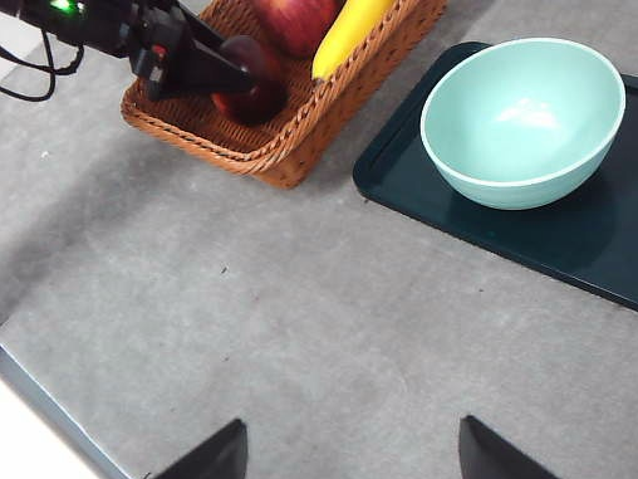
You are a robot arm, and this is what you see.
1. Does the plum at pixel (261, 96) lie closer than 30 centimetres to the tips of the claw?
Nope
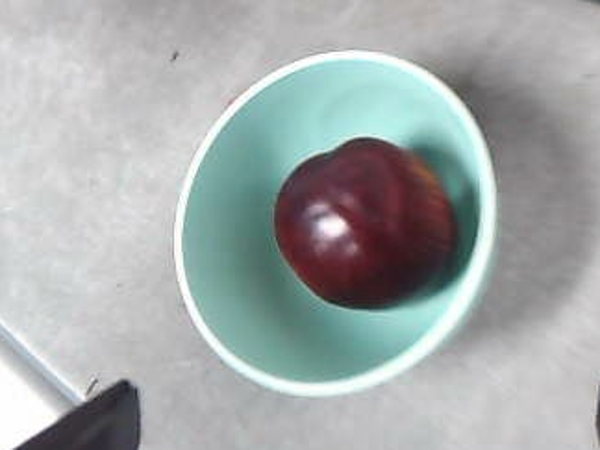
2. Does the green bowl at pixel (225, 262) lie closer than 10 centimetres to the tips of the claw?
Nope
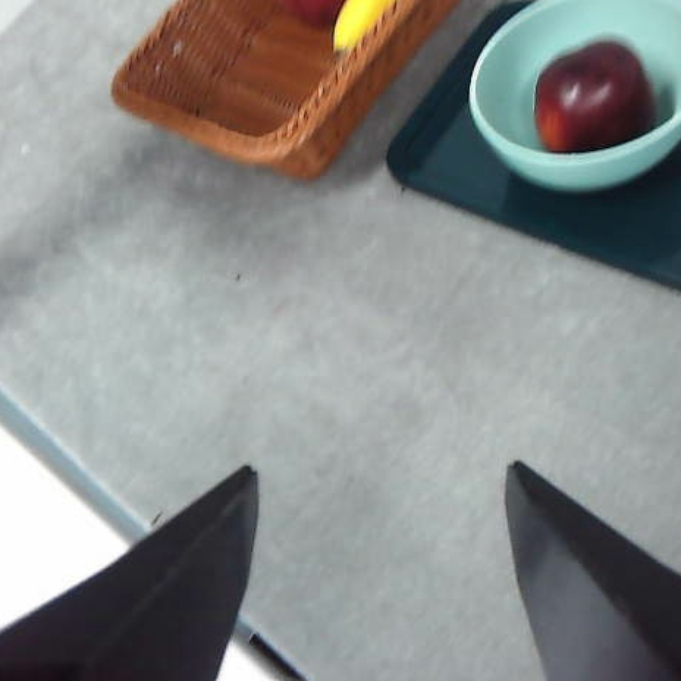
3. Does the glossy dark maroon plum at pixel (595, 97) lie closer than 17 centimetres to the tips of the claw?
Nope
